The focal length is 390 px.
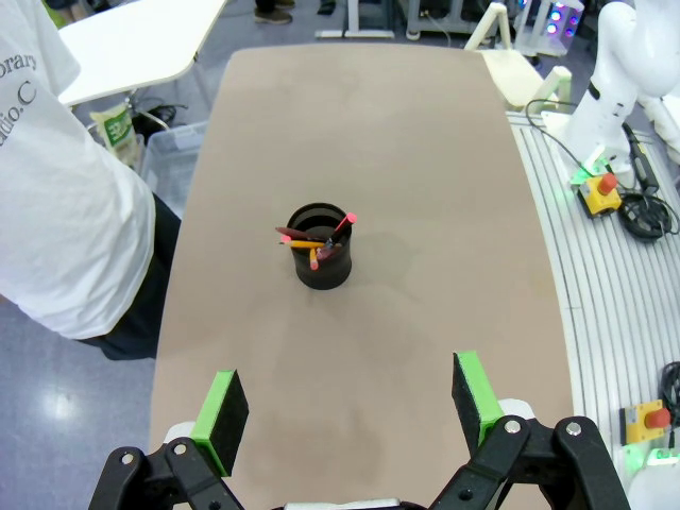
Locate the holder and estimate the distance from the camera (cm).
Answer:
(324,265), 48.1 cm

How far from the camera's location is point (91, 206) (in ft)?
1.72

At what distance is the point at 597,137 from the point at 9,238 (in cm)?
112.5

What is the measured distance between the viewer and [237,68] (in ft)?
2.56

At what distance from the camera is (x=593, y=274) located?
2.282ft

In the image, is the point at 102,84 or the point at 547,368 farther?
the point at 102,84

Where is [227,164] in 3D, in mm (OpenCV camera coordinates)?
(-207, -178, 658)

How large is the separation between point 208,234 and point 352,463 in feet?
1.34

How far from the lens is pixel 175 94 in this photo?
2.13 metres

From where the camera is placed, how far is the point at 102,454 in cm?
124.8

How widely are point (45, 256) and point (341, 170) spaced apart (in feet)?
1.66

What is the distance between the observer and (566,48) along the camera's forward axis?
7.585 ft

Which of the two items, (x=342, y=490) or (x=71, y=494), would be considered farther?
(x=71, y=494)

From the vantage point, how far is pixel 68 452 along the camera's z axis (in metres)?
1.24

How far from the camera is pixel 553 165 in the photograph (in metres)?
0.81

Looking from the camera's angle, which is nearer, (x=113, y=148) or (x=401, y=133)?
(x=401, y=133)

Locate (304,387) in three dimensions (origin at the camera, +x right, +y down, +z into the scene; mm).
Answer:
(-51, 164, 494)

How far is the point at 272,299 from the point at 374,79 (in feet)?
1.68
